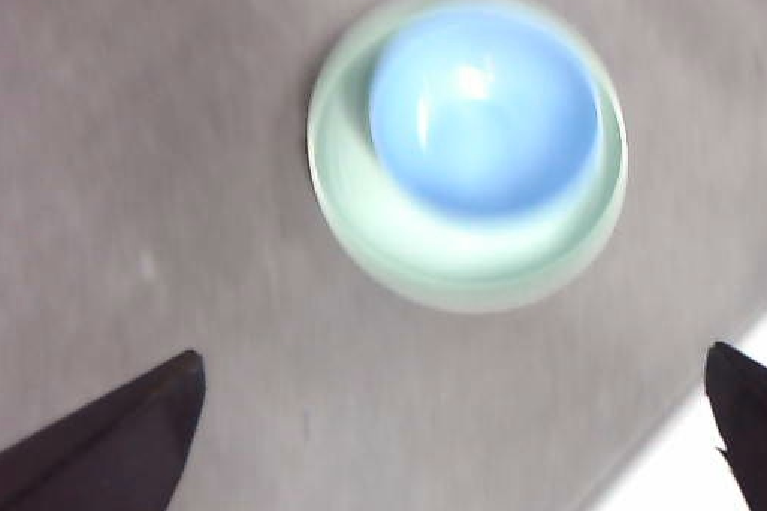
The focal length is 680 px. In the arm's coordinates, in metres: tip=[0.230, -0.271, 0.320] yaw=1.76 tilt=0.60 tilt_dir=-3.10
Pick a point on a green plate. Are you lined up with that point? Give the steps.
Green plate: at (452, 265)
Going straight down, the gripper lands at: (413, 363)
Offset right in the picture: about 0.022 m
Offset up in the picture: about 0.059 m
Picture right, in the arm's axes = (cos(yaw), sin(yaw)) = (cos(1.76), sin(1.76)) = (-0.188, 0.982)
Picture up, in the arm's axes = (-sin(yaw), cos(yaw)) = (-0.982, -0.188)
Move = offset right * picture right + offset up * picture up = 0.022 * (-0.188, 0.982) + 0.059 * (-0.982, -0.188) = (-0.062, 0.011) m
Target = tip + move = (0.230, -0.271) + (-0.062, 0.011) = (0.168, -0.260) m
Distance to move = sqrt((-0.062)^2 + 0.011^2) = 0.063 m
Lined up (within 0.02 m)? 0.063 >= 0.02, so no
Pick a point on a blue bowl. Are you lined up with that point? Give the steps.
Blue bowl: at (485, 108)
Going straight down, the gripper lands at: (413, 363)
Offset right in the picture: about 0.044 m
Offset up in the picture: about 0.162 m
Picture right, in the arm's axes = (cos(yaw), sin(yaw)) = (cos(1.76), sin(1.76)) = (-0.188, 0.982)
Picture up, in the arm's axes = (-sin(yaw), cos(yaw)) = (-0.982, -0.188)
Move = offset right * picture right + offset up * picture up = 0.044 * (-0.188, 0.982) + 0.162 * (-0.982, -0.188) = (-0.167, 0.013) m
Target = tip + move = (0.230, -0.271) + (-0.167, 0.013) = (0.063, -0.258) m
Distance to move = sqrt((-0.167)^2 + 0.013^2) = 0.168 m
Lined up (within 0.02 m)? 0.168 >= 0.02, so no
